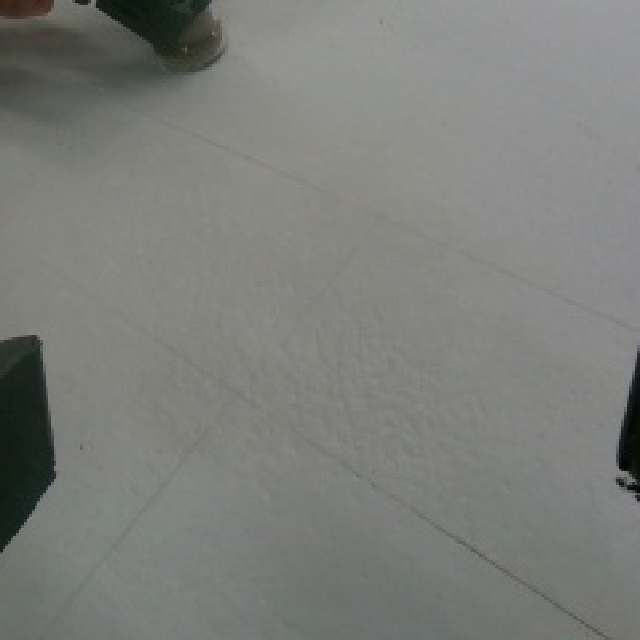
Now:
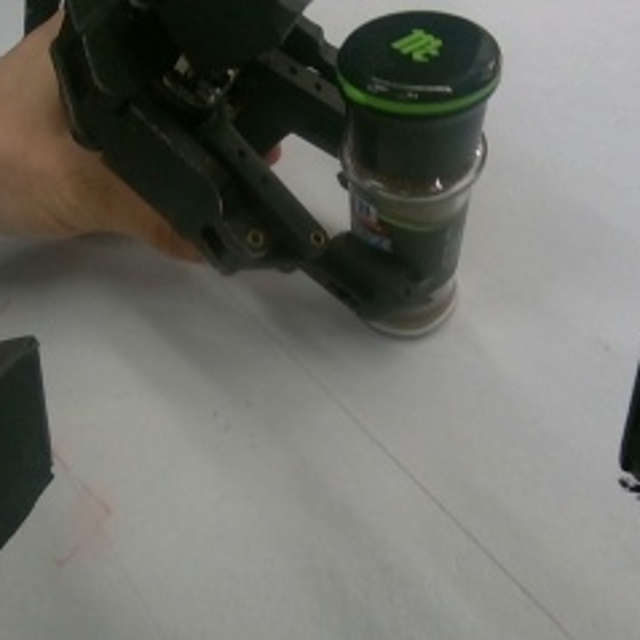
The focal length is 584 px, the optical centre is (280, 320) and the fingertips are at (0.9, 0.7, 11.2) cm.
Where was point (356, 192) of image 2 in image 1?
out of view
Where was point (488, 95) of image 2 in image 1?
out of view
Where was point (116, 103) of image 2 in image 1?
out of view
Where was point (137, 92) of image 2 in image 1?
out of view
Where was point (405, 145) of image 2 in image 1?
out of view
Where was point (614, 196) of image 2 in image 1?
out of view
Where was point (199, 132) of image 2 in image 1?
out of view
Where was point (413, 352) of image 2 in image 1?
[201, 77]
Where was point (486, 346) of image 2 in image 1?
[253, 63]
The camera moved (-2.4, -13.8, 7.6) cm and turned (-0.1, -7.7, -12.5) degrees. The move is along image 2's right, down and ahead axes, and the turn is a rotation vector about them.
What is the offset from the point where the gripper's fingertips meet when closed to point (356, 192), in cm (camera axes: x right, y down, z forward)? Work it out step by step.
In image 1: out of view, so can't triangulate
Depth by eye ≈ 17.2 cm
Right of the camera = (x − centre x) × depth / focal length = (356 − 280) × 17.2 / 584 = 2.2 cm
Down from the camera = (y − centre y) × depth / focal length = (192 − 320) × 17.2 / 584 = -3.8 cm
From the fingertips = (right, down, depth) − fingertips = (2.2, -3.8, 17.2) − (0.9, 0.7, 11.2) = (1.3, -4.5, 6.0) cm
Between the fingers? no
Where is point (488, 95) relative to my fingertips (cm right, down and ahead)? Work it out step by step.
In image 1: out of view, so can't triangulate
Depth by eye ≈ 14.2 cm
Right of the camera = (x − centre x) × depth / focal length = (488 − 280) × 14.2 / 584 = 5.1 cm
Down from the camera = (y − centre y) × depth / focal length = (95 − 320) × 14.2 / 584 = -5.5 cm
From the fingertips = (right, down, depth) − fingertips = (5.1, -5.5, 14.2) − (0.9, 0.7, 11.2) = (4.2, -6.2, 3.0) cm
Between the fingers? no
